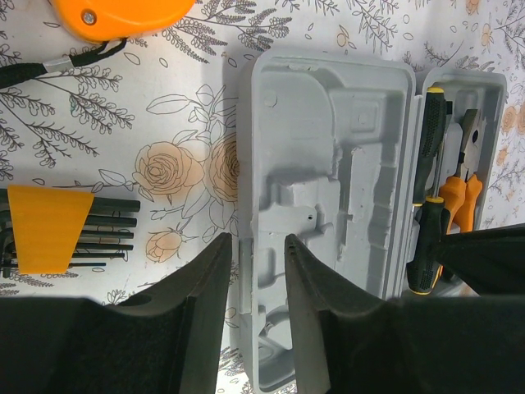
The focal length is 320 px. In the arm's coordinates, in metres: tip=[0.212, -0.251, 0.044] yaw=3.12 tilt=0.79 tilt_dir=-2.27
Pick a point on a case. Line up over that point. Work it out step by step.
Case: at (329, 123)
Spot straight below the gripper: (223, 219)
Gap right in the picture ≈ 0.066 m
Gap up in the picture ≈ 0.050 m
Picture right, in the arm's axes = (cos(yaw), sin(yaw)) = (cos(3.12), sin(3.12)) = (-1.000, 0.022)
Picture up, in the arm's axes = (-sin(yaw), cos(yaw)) = (-0.022, -1.000)
Move = gap right * picture right + gap up * picture up = 0.066 * (-1.000, 0.022) + 0.050 * (-0.022, -1.000) = (-0.067, -0.049) m
Goal = tip + move = (0.212, -0.251) + (-0.067, -0.049) = (0.145, -0.300) m
Length of the move = sqrt((-0.067)^2 + (-0.049)^2) = 0.083 m
Lined up before the move (within 0.02 m)? 0.083 >= 0.02, so no
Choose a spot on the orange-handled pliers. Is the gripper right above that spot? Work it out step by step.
Orange-handled pliers: at (462, 189)
Spot straight below the gripper: (223, 219)
Gap right in the picture ≈ 0.205 m
Gap up in the picture ≈ -0.005 m (measured parallel to the ground, though from here the point appears above the landing spot)
Picture right, in the arm's axes = (cos(yaw), sin(yaw)) = (cos(3.12), sin(3.12)) = (-1.000, 0.022)
Picture up, in the arm's axes = (-sin(yaw), cos(yaw)) = (-0.022, -1.000)
Move = gap right * picture right + gap up * picture up = 0.205 * (-1.000, 0.022) + (-0.005) * (-0.022, -1.000) = (-0.205, 0.010) m
Goal = tip + move = (0.212, -0.251) + (-0.205, 0.010) = (0.007, -0.241) m
Length of the move = sqrt((-0.205)^2 + 0.010^2) = 0.205 m
Lined up (within 0.02 m)? 0.205 >= 0.02, so no
